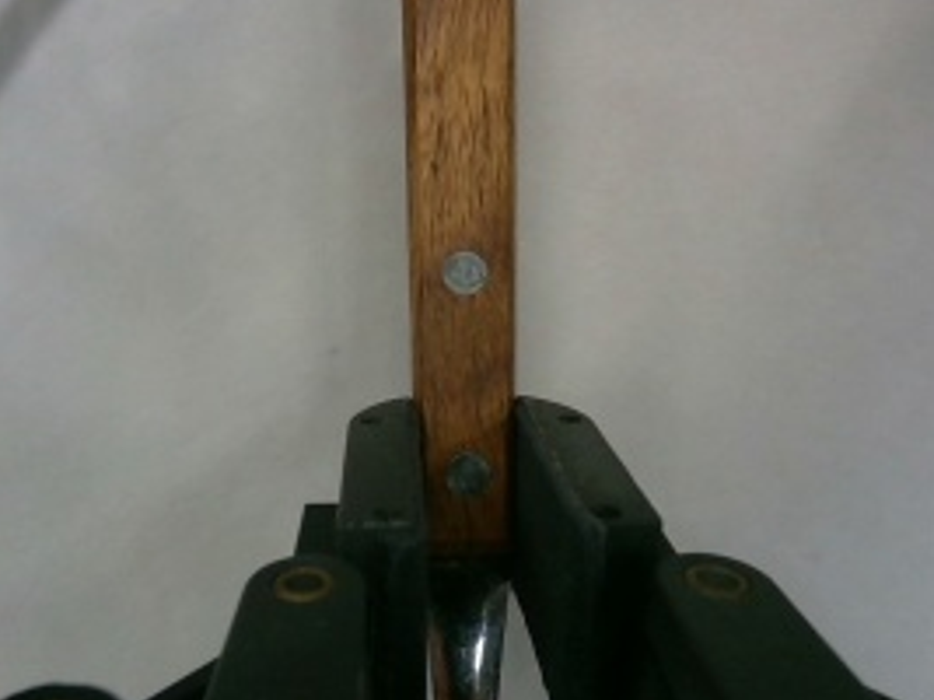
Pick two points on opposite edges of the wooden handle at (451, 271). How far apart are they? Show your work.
Real size ≈ 1.2 cm
Endpoints: (411, 271), (512, 271)
Size in the image = 512 − 411 = 101 px
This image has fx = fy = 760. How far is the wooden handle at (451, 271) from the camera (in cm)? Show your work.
Distance = focal length × real size ÷ size in the image = 760 × 1.2 ÷ 101 = 9.0 cm
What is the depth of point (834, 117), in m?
0.134
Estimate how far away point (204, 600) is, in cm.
11.9
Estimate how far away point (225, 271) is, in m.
0.126
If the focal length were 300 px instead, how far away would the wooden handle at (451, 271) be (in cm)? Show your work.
Distance = focal length × real size ÷ size in the image = 300 × 1.2 ÷ 101 = 3.6 cm
